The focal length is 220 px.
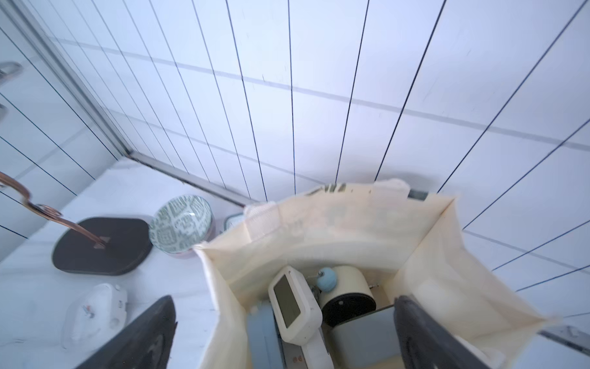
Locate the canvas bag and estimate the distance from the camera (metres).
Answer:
(318, 231), 0.295 metres

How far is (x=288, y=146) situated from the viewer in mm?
363

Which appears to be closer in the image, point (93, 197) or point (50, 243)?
point (50, 243)

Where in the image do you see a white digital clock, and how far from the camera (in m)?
[293, 301], 0.281 m

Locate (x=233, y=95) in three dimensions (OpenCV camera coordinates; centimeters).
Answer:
(-9.7, -13.0, 33.8)

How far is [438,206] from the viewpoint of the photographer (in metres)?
0.247

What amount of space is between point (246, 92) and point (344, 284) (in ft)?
0.972

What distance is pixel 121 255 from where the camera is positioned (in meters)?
0.446

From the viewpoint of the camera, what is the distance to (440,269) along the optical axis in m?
0.245

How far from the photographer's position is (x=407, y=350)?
8.8 centimetres

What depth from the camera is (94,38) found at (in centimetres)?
38.8

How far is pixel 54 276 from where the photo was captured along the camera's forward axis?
1.449 ft

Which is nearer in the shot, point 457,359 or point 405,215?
point 457,359

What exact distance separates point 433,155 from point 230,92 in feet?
0.958

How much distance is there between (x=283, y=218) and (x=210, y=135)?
0.274 m

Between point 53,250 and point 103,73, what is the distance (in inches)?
14.99

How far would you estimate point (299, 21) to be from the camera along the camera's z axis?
0.227m

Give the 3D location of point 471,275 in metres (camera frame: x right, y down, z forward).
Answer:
(0.160, 0.077, 0.206)

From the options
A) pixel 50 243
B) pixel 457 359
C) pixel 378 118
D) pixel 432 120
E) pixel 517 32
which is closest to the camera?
pixel 457 359
